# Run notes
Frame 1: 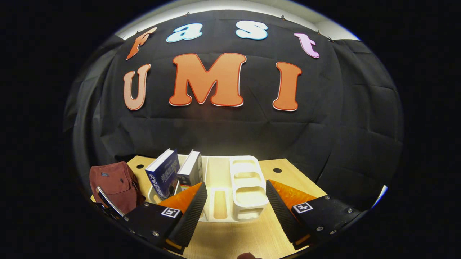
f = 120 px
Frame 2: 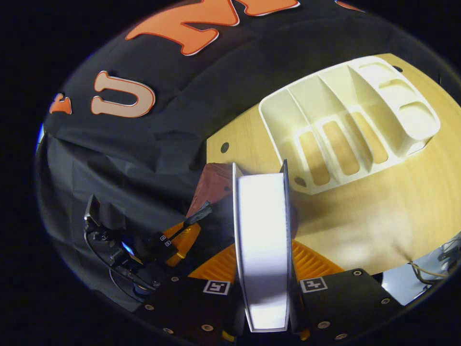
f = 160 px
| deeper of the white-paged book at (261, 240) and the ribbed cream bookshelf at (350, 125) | The ribbed cream bookshelf. |
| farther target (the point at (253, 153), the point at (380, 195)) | The point at (253, 153). |
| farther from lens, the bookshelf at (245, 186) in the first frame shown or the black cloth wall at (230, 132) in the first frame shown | The black cloth wall. |
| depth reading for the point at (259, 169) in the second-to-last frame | 0.355 m. |
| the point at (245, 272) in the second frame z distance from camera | 0.089 m. |
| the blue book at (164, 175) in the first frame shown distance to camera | 0.251 m. |
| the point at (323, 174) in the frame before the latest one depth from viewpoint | 0.698 m. |
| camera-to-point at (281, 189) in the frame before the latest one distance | 0.108 m. |
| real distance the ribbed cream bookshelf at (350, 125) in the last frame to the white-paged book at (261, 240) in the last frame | 0.400 m. |
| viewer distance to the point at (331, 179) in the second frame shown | 0.315 m. |
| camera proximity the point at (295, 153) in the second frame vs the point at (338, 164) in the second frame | The point at (338, 164) in the second frame. |
